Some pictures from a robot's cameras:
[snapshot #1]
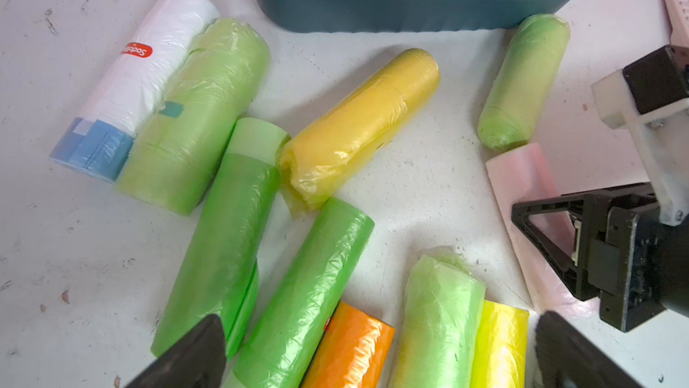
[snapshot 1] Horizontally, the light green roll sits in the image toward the right.
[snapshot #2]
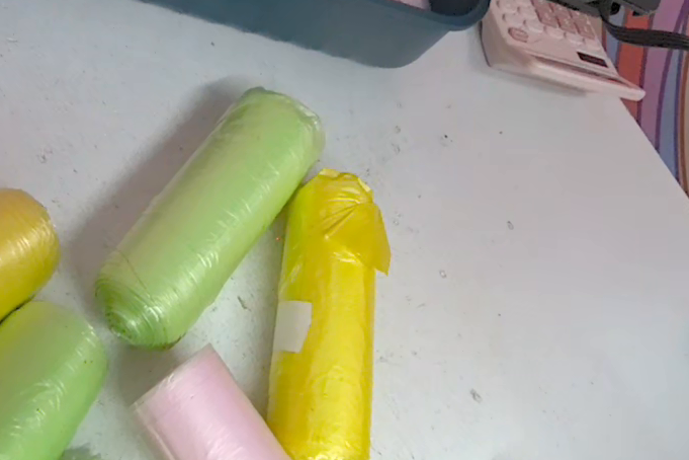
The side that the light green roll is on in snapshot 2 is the left.
